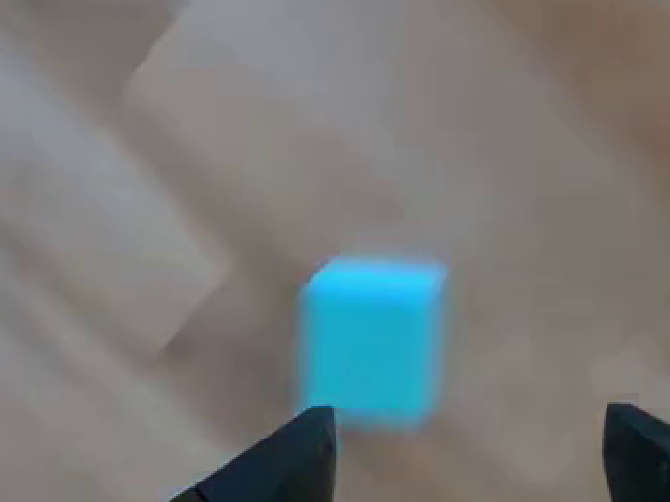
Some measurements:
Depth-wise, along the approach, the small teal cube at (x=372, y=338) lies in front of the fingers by 0.038m.
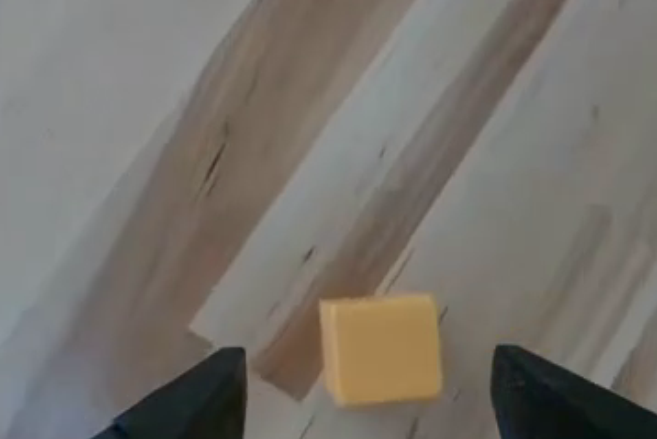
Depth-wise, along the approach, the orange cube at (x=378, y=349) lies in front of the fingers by 0.054m.
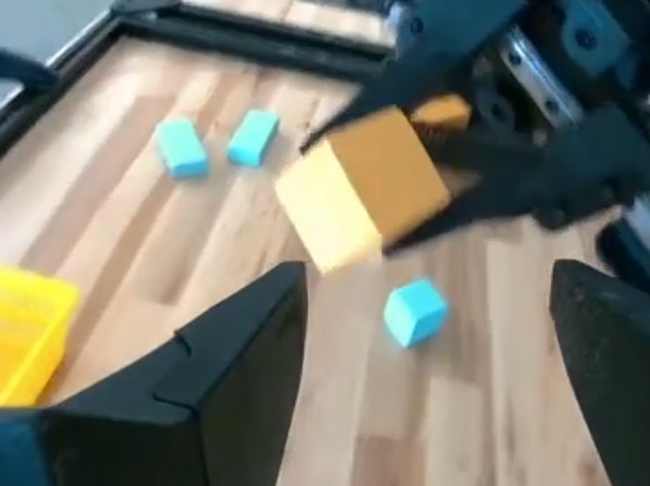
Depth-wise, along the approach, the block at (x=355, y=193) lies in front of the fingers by 0.036m.
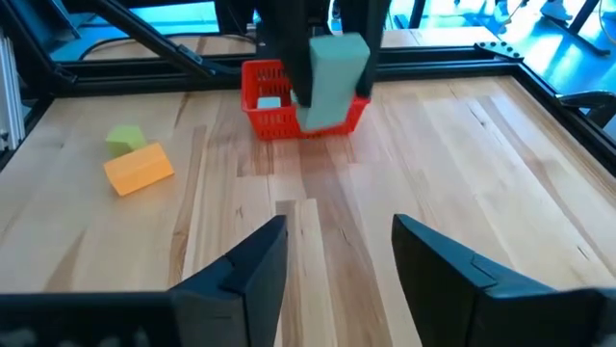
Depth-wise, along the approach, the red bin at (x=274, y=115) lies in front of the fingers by 0.276m.
